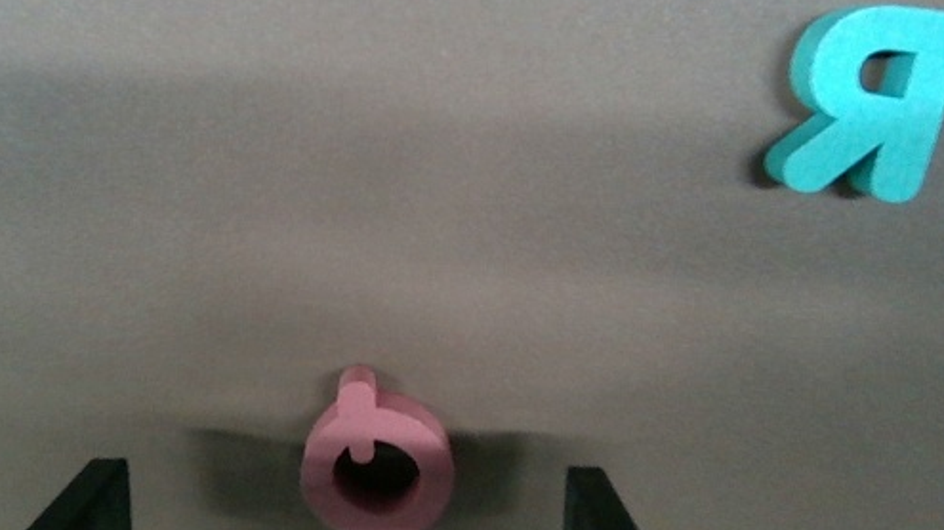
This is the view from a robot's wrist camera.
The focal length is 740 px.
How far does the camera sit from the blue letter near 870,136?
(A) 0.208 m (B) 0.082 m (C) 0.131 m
(C) 0.131 m
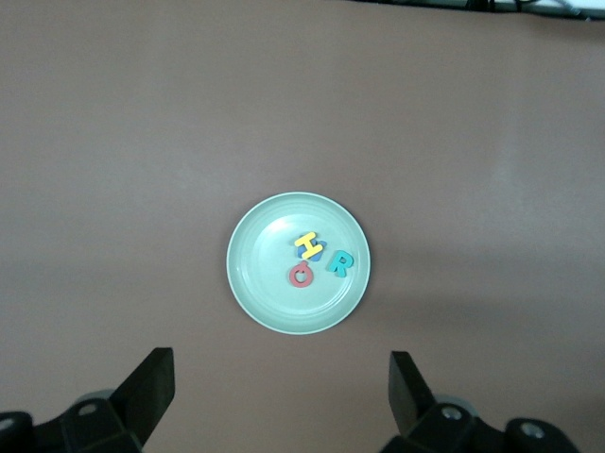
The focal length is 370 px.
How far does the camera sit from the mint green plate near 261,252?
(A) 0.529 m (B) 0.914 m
(A) 0.529 m
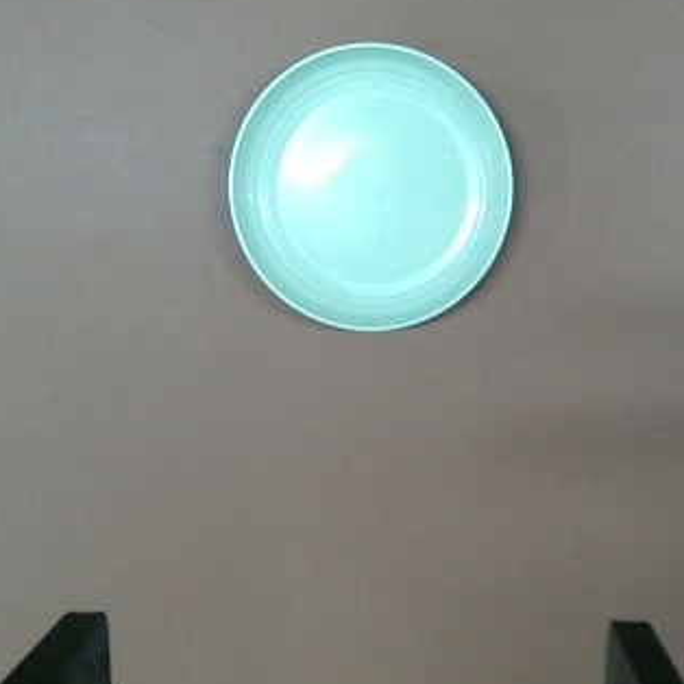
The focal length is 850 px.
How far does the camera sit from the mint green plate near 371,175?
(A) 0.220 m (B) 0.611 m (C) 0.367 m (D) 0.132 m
(B) 0.611 m
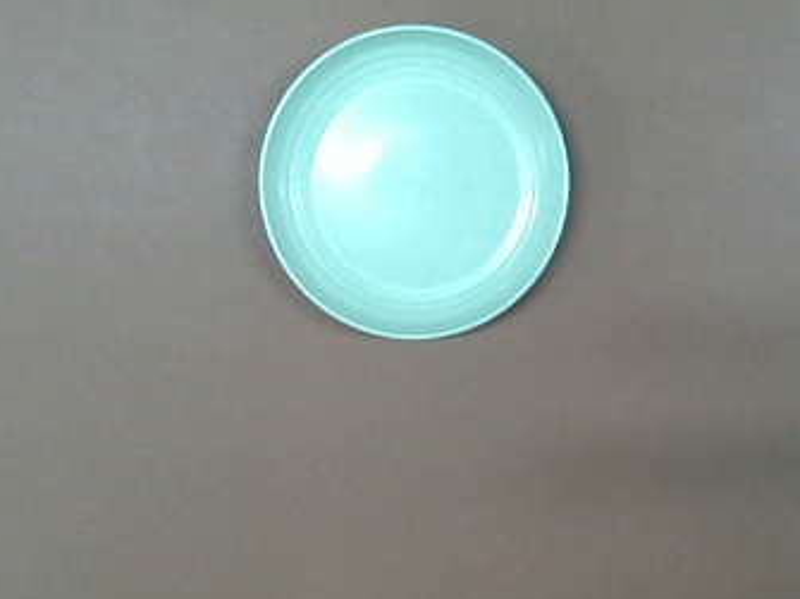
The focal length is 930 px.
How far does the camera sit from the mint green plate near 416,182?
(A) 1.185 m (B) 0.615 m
(B) 0.615 m
